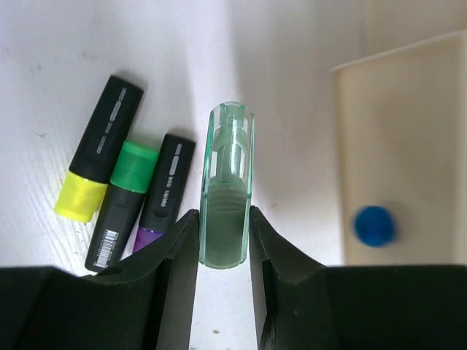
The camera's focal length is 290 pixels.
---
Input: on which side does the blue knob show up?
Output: Right
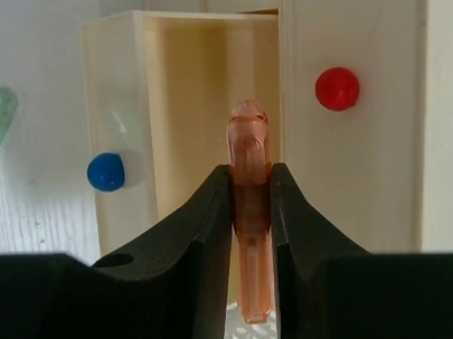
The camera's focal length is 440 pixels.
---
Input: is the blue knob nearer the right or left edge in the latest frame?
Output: Left
